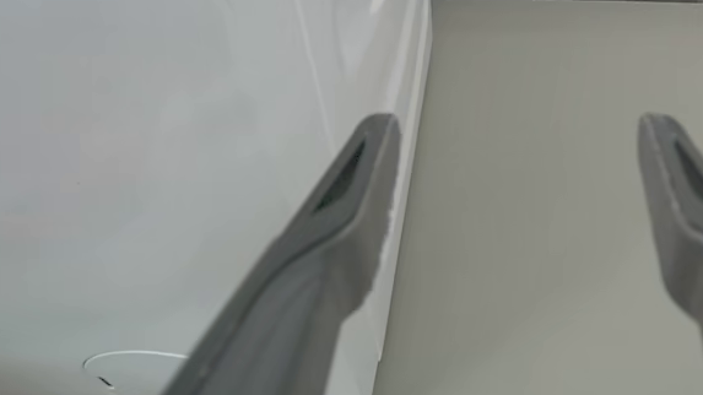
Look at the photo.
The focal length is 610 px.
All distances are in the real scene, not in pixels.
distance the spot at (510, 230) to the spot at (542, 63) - 10.2 inches
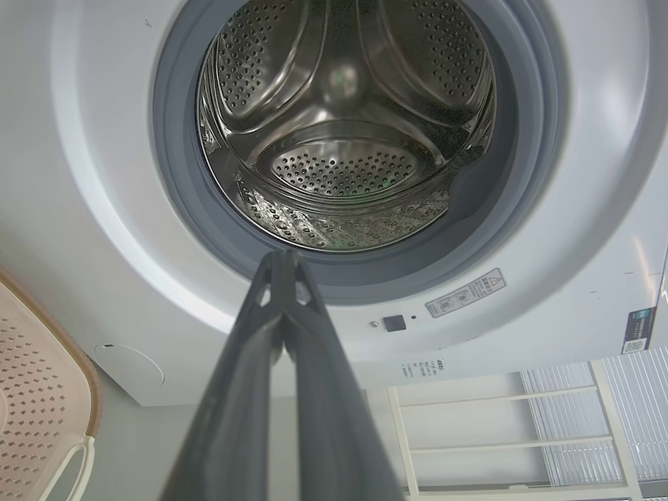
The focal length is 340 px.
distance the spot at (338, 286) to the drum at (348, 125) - 15.4 inches
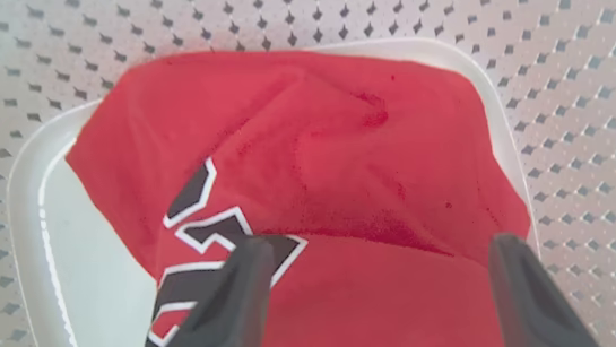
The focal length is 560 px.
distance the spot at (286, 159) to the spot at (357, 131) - 1.4 inches
